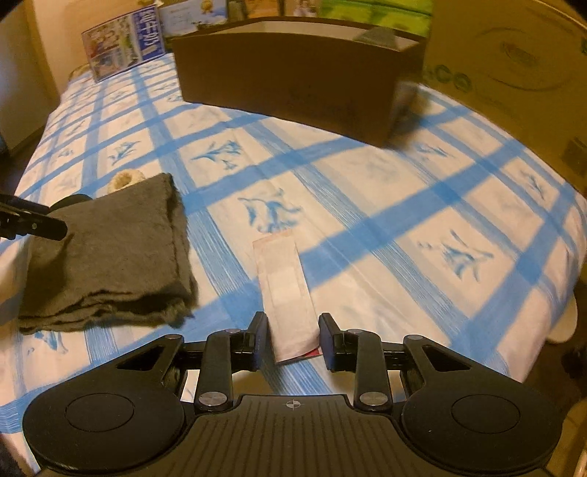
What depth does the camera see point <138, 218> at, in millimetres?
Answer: Approximately 205 millimetres.
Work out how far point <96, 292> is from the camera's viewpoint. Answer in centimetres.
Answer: Approximately 15.8 centimetres.
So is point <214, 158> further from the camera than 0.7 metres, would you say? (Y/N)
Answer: N.
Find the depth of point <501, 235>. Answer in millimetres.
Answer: Approximately 207 millimetres.
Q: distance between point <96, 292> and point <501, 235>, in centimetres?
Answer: Approximately 34.5 centimetres.
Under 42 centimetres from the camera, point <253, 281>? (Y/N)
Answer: Y.
